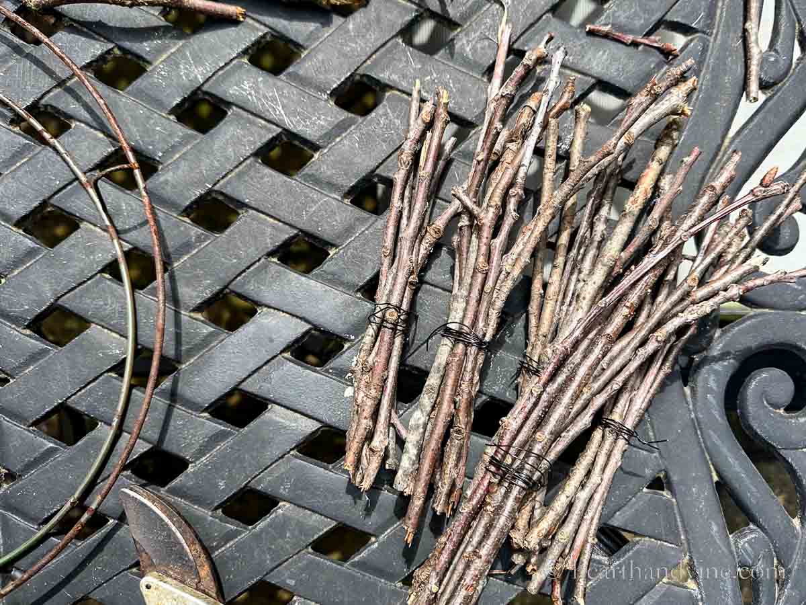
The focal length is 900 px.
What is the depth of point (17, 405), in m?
0.39
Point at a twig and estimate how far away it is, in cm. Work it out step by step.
Position in the image: (462, 269)
Edges: (404, 492), (507, 31)
Apparent span = sqrt((507 - 404)^2 + (492 - 31)^2) = 472 px
Real span: about 19.7 cm
Depth = focal length * real span / apparent span = 900 * 19.7 / 472 = 37.6 cm
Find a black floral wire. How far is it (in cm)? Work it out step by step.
Position in the image: (518, 473)
Edges: (490, 456), (548, 477)
Apparent span = sqrt((548 - 490)^2 + (477 - 456)^2) = 62 px
Real span: about 2.5 cm
Depth = focal length * real span / apparent span = 900 * 2.5 / 62 = 36.3 cm
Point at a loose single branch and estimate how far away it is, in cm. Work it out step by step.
Position in the image: (634, 39)
Edges: (585, 27), (680, 52)
Apparent span = sqrt((680 - 585)^2 + (52 - 27)^2) = 98 px
Real span: about 4.2 cm
Depth = focal length * real span / apparent span = 900 * 4.2 / 98 = 38.6 cm
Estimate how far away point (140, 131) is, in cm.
38.0
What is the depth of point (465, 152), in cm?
38.7
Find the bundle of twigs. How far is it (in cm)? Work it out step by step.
Position in the image: (395, 289)
Edges: (360, 485), (438, 89)
Apparent span = sqrt((438 - 360)^2 + (485 - 89)^2) = 404 px
Real span: about 16.8 cm
Depth = focal length * real span / apparent span = 900 * 16.8 / 404 = 37.4 cm
